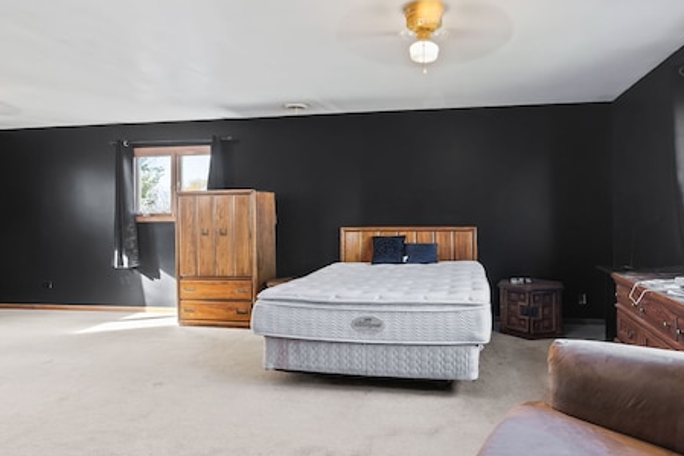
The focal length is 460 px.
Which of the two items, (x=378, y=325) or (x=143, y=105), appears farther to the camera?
(x=143, y=105)

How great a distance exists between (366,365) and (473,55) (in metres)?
2.37

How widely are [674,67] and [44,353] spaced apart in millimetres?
5537

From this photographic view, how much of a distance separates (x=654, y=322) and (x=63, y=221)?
6673 millimetres

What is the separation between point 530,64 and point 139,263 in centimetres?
504

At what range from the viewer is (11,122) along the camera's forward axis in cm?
609

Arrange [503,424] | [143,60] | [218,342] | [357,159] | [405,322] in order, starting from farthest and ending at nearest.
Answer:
[357,159], [218,342], [143,60], [405,322], [503,424]

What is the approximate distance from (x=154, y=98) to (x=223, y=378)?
2893 mm

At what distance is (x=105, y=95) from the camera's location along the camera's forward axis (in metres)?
4.69

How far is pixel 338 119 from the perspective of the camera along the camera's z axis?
5.38 m

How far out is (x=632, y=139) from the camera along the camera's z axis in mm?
3887

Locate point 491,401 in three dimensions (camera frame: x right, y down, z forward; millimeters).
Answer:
(938, 1079, 2789)

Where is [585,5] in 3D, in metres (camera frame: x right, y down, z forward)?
(1.38, -1.26, 2.40)

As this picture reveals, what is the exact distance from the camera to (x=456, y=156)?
16.4 feet

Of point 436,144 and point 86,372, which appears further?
point 436,144

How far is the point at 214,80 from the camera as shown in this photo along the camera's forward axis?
13.6ft

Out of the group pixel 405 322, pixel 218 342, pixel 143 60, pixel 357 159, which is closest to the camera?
pixel 405 322

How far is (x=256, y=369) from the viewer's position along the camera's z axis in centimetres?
362

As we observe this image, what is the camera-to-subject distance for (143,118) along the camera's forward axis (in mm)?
5698

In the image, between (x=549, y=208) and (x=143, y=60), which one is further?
(x=549, y=208)

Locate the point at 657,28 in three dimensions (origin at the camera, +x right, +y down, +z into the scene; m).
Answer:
(2.00, -1.27, 2.64)

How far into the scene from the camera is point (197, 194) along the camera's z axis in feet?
17.2

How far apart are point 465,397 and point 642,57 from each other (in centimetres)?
280
